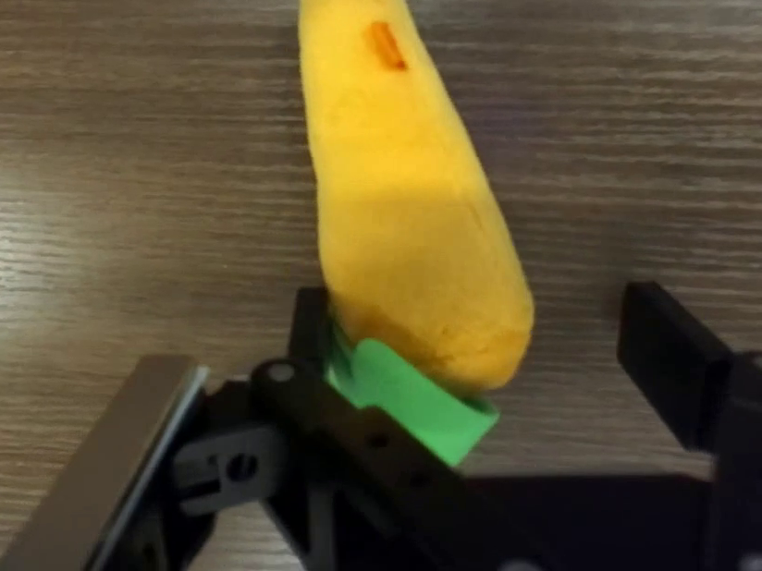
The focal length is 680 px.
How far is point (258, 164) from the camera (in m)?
0.183
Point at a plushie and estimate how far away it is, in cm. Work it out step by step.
Pixel: (411, 165)
Edge pixels: (316, 180), (464, 126)
Apparent span = √((464 − 316)² + (180 − 126)²) = 158 px
Actual span ≈ 3.5 cm
Depth = focal length × actual span ÷ apparent span = 680 × 3.5 ÷ 158 = 15.1 cm
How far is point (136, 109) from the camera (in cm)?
18.3
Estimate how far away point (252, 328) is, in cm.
19.5
